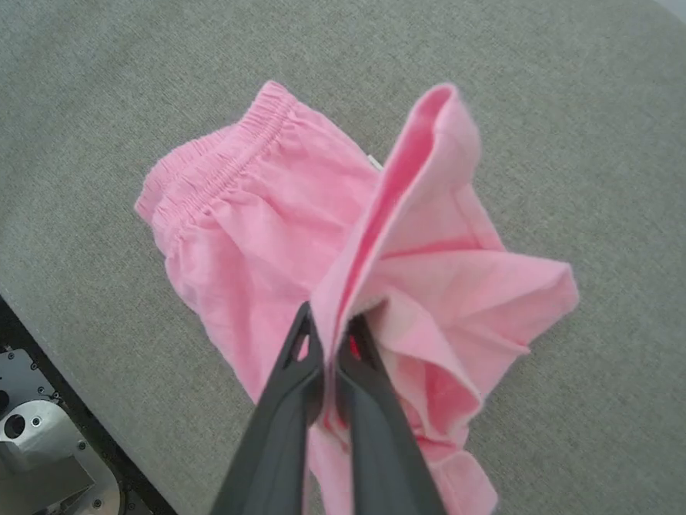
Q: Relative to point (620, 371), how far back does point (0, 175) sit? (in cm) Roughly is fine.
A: 4
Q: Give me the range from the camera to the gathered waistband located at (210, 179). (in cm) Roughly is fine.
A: 19
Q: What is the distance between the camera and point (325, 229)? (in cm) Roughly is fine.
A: 19
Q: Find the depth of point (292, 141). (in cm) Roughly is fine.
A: 20
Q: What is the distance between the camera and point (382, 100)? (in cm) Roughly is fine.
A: 24
